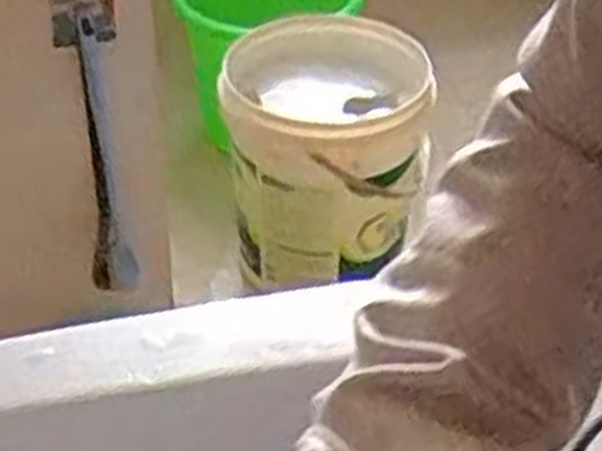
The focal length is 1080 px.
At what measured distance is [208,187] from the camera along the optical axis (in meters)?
1.833

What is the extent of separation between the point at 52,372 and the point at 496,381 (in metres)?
0.229

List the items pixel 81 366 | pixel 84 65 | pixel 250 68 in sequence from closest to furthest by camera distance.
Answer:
pixel 81 366 → pixel 84 65 → pixel 250 68

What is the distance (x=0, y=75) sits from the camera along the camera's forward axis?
1.318 meters

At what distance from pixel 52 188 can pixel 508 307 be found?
127.4cm

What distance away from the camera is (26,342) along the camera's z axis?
51.4 centimetres

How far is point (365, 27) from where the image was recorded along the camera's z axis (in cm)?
173.7

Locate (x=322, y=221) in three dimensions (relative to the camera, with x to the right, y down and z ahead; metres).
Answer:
(0.033, -0.006, 1.648)

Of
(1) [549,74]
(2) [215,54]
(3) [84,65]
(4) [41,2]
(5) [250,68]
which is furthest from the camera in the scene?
(2) [215,54]

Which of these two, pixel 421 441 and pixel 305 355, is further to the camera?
pixel 305 355

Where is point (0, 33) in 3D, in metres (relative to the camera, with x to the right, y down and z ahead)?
(-0.357, -0.228, 1.282)

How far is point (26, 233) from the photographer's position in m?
1.557

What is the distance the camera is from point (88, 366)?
497mm

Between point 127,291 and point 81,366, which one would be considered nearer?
point 81,366

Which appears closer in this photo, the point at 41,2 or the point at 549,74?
the point at 549,74

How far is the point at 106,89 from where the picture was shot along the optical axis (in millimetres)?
1517

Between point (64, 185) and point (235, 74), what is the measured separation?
29.8 cm

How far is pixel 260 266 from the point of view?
69.42 inches

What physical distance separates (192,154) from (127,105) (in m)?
0.221

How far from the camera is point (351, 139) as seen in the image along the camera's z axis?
157.2 centimetres

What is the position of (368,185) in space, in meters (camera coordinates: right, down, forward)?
(0.099, -0.059, 1.609)

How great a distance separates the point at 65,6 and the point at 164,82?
15.30 inches

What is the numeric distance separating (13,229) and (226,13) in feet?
2.105
